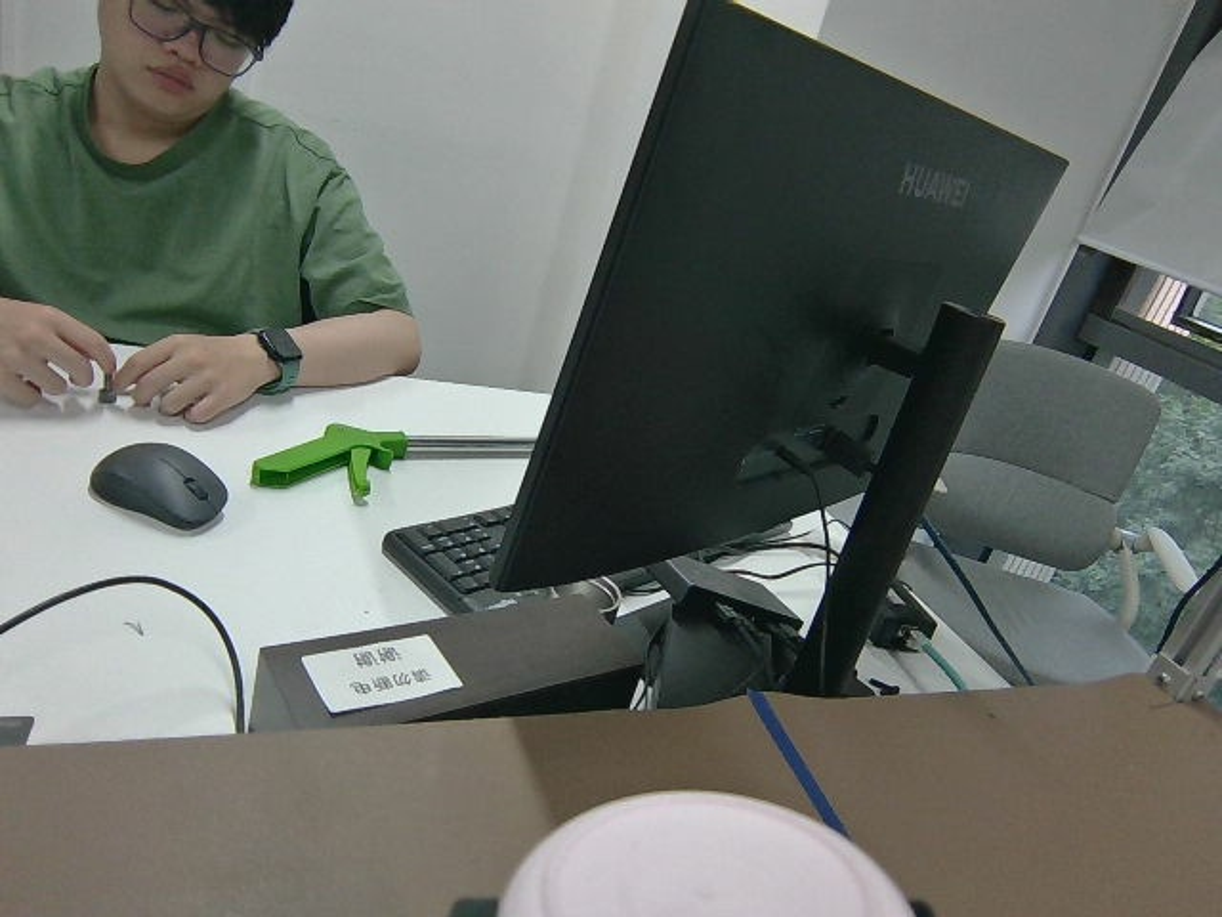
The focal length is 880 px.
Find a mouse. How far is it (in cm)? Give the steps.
Location: (159, 482)
Opposite edges: (102, 460), (224, 505)
Span in the image = √((224 - 102)² + (505 - 460)²) = 130 px
Real span ≈ 9.8 cm
Depth = focal length × real span / span in the image = 880 × 9.8 / 130 = 66.3 cm
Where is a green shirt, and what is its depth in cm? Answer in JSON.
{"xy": [235, 234], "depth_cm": 103.5}
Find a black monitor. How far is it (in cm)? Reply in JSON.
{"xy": [812, 201], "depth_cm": 47.9}
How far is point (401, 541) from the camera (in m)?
0.724
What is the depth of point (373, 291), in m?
1.085
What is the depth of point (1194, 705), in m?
0.652
